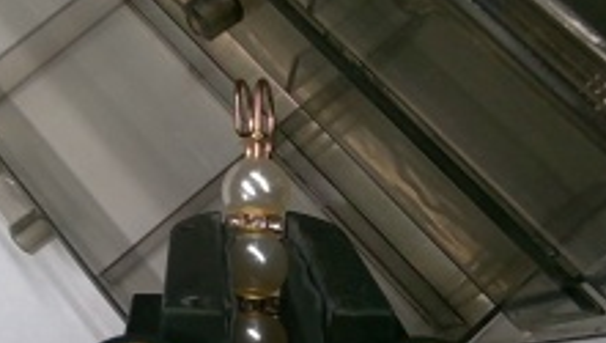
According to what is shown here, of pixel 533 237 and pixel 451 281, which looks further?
pixel 451 281

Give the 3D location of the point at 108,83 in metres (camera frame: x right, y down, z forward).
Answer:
(-0.063, -0.029, 0.189)

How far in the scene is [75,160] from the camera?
0.588 feet

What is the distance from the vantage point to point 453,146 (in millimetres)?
118

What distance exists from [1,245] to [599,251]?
151mm

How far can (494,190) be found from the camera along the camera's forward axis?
118 mm

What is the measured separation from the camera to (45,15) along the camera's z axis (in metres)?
0.194

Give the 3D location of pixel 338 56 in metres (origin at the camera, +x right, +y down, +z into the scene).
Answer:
(0.007, -0.023, 0.127)

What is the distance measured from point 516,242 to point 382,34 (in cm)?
4.8

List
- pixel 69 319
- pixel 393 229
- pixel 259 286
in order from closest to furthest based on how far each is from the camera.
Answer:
1. pixel 259 286
2. pixel 69 319
3. pixel 393 229

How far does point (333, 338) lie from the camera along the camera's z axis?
0.228 ft

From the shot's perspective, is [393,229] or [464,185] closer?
[464,185]

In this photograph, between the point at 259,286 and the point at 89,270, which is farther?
the point at 89,270

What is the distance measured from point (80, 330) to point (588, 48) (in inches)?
5.50

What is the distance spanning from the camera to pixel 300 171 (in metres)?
0.188

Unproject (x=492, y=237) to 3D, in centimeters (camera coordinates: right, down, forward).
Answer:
(3.8, 1.4, 13.1)

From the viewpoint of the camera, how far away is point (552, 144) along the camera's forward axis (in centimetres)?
10.0

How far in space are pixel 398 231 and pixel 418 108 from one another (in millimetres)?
73

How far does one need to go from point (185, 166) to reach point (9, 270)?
0.062m

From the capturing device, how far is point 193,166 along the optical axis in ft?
0.605

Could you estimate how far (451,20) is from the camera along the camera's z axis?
0.317 ft

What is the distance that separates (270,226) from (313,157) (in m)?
0.103

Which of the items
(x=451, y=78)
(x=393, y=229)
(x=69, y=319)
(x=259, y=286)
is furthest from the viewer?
(x=393, y=229)
